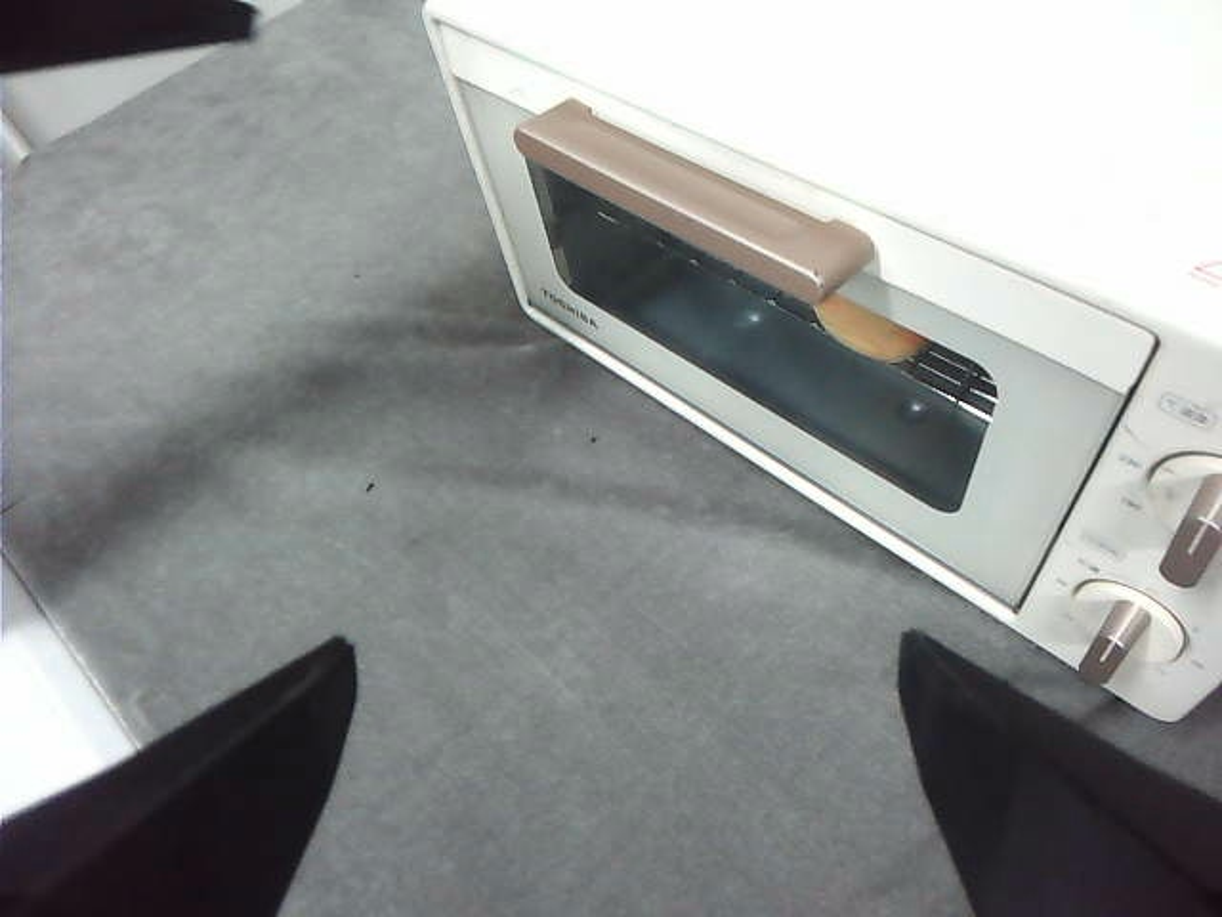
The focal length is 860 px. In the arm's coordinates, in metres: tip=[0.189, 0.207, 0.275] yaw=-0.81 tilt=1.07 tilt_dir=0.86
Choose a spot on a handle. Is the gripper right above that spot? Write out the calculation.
Handle: pixel (799, 253)
Spot straight below the gripper: below the image
Gap right in the image ~ 0.041 m
Gap up in the image ~ 0.154 m
Image right, in the arm's axes = (cos(yaw), sin(yaw)) = (cos(-0.81), sin(-0.81)) = (0.689, -0.724)
Image up, in the arm's axes = (-sin(yaw), cos(yaw)) = (0.724, 0.689)
Move = gap right * image right + gap up * image up = 0.041 * (0.689, -0.724) + 0.154 * (0.724, 0.689) = (0.140, 0.076) m
New position = tip + move = (0.189, 0.207) + (0.140, 0.076) = (0.329, 0.283) m
Length of the move = sqrt(0.140**2 + 0.076**2) = 0.159 m
Lined up (within 0.02 m)? 0.159 >= 0.02, so no
